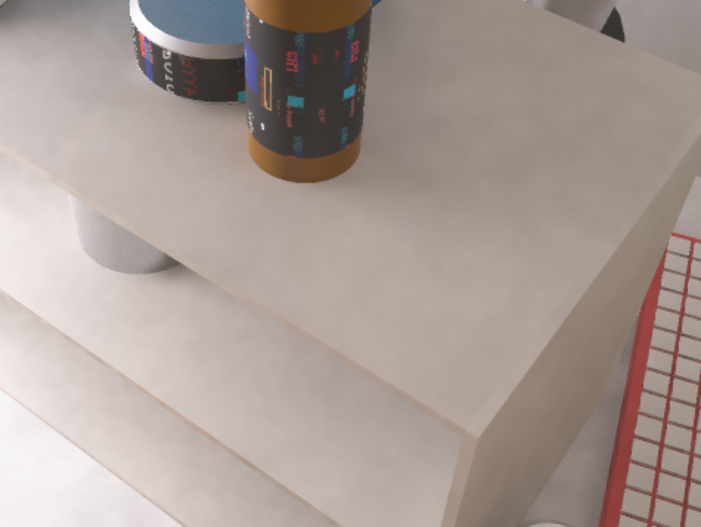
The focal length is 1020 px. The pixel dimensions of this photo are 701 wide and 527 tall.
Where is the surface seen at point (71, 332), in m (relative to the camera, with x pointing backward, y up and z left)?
(-0.544, -0.037, 0.150)

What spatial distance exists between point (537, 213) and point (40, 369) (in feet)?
1.284

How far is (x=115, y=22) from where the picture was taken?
51.1 cm

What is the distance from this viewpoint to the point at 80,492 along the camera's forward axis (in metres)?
0.633

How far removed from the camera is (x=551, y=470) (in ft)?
2.094

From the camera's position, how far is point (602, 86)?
0.497 meters

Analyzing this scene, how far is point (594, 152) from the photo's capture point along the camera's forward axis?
1.526 feet

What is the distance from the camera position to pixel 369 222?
42.9 cm

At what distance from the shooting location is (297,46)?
38.7 centimetres

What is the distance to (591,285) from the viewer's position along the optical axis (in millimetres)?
414

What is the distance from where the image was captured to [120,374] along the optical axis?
0.532 meters

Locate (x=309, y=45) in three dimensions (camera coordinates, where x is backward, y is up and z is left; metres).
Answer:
(-0.386, 0.084, 0.016)

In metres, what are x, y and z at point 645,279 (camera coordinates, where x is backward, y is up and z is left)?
(-0.576, -0.009, -0.166)
